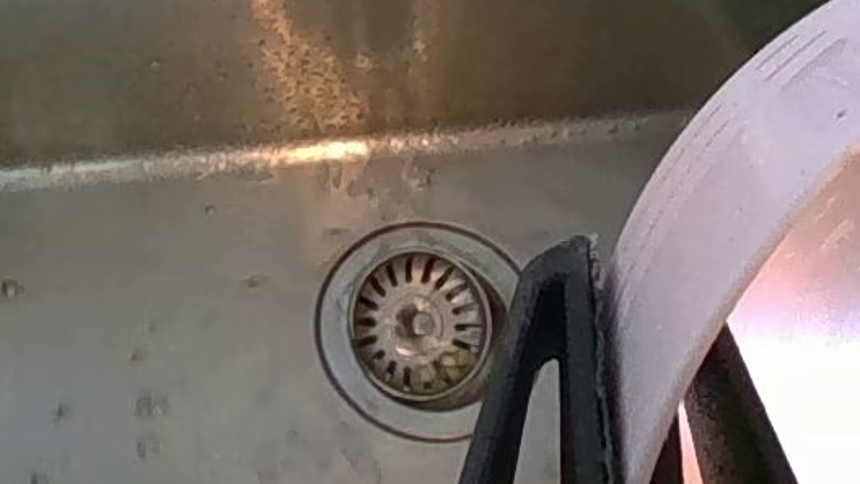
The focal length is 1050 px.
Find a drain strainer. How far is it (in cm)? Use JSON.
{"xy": [422, 281], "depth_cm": 54.9}
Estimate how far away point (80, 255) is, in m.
0.505
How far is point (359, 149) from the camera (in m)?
0.555
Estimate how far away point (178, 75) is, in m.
0.467
